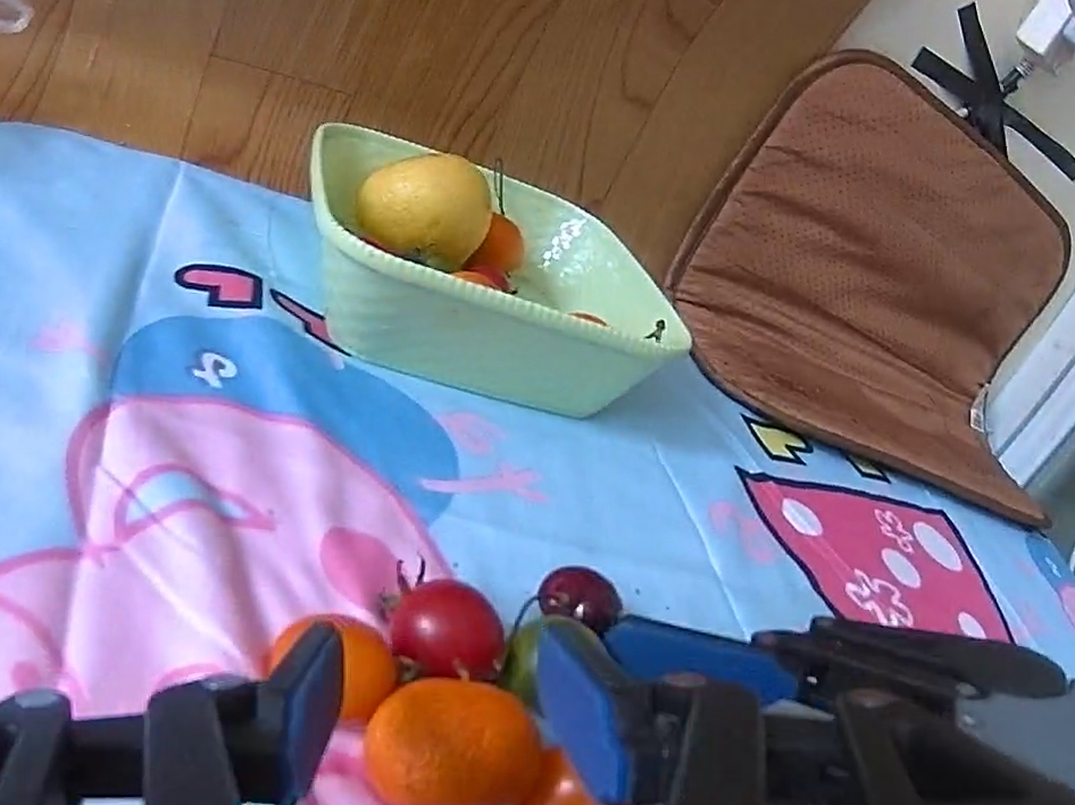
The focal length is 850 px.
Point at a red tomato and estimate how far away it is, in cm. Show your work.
Position in the image: (444, 628)
Edge pixels: (386, 625), (504, 631)
Span in pixels = sqrt((504 - 386)**2 + (631 - 625)**2) = 118 px
Physical span ~ 3.2 cm
Distance = focal length * physical span / span in pixels = 850 * 3.2 / 118 = 23.1 cm
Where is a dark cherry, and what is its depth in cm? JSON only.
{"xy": [578, 592], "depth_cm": 26.1}
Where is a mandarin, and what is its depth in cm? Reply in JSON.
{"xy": [448, 746], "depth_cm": 18.2}
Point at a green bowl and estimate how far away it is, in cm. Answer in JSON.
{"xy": [500, 346], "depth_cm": 34.2}
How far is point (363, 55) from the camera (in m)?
0.46
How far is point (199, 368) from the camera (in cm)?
29.5
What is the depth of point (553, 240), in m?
0.48
